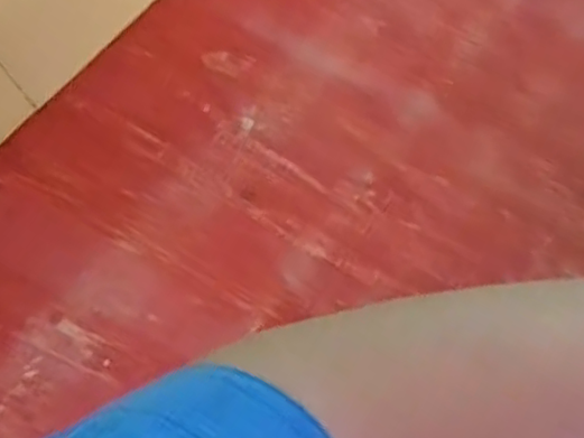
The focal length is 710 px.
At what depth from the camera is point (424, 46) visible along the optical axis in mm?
581

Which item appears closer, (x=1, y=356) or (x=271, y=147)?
(x=1, y=356)

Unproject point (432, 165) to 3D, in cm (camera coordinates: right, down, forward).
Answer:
(10.2, -3.9, 52.2)

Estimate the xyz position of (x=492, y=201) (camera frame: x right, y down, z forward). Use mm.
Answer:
(141, -13, 504)

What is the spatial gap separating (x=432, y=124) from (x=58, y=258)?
290 mm

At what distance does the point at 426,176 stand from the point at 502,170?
5.5 cm

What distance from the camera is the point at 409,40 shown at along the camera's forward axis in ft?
1.91

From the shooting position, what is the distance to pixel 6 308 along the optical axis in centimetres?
47.7

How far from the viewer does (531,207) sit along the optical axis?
499 mm

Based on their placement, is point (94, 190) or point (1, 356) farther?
point (94, 190)

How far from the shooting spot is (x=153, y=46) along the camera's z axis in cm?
59.0

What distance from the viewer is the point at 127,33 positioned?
0.60 m

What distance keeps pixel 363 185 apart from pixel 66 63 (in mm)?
253

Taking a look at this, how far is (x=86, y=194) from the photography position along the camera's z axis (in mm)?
521

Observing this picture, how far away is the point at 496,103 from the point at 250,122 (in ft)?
0.61

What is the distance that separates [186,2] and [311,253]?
0.26 meters

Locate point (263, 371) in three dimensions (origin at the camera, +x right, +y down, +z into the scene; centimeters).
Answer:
(-1.0, 5.1, 24.0)

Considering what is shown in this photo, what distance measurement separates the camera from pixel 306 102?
0.55m

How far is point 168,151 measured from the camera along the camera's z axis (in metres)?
0.54

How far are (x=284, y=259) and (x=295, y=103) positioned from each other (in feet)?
0.43
